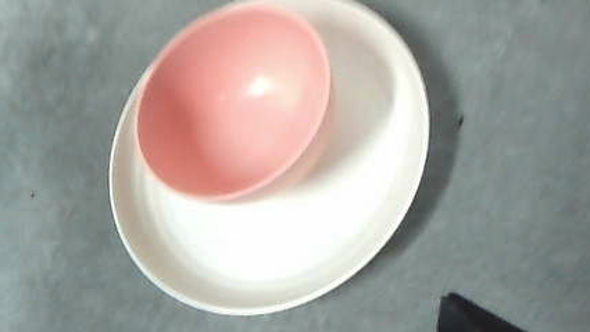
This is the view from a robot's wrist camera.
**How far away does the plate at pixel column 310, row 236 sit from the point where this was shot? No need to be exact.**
35 cm.

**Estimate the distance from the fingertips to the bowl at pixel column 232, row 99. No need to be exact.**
29 cm.

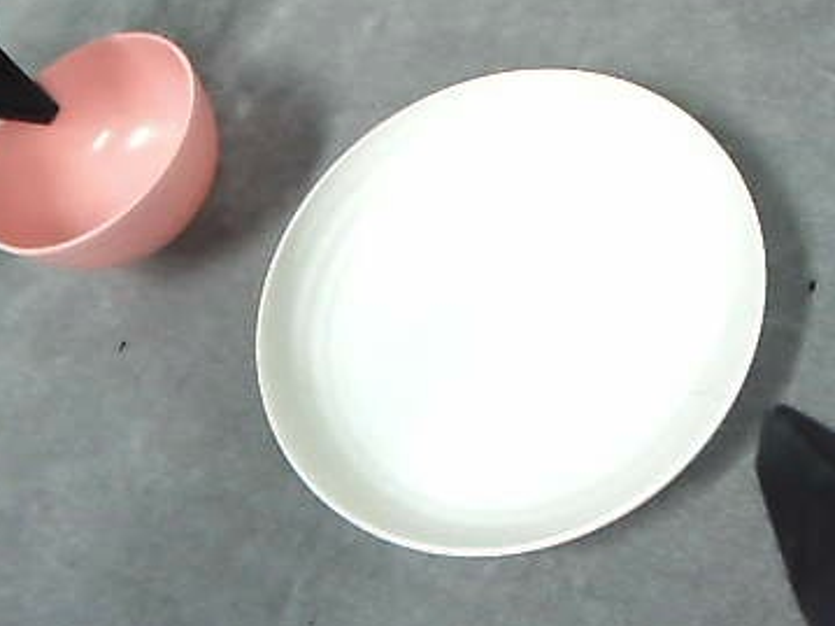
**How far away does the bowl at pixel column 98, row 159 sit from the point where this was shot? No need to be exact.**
54 cm.

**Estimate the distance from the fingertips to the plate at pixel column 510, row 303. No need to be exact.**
30 cm.

